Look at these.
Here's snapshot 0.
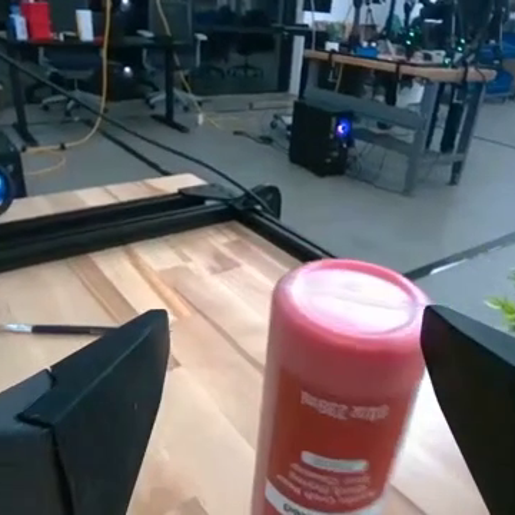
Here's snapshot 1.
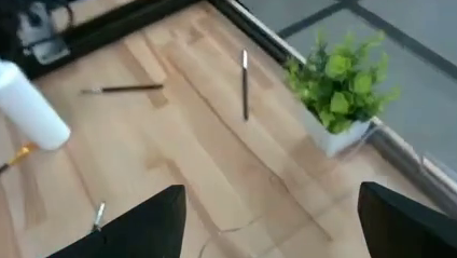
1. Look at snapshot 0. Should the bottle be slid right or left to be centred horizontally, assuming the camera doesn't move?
left
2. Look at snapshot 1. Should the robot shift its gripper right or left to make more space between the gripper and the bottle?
right
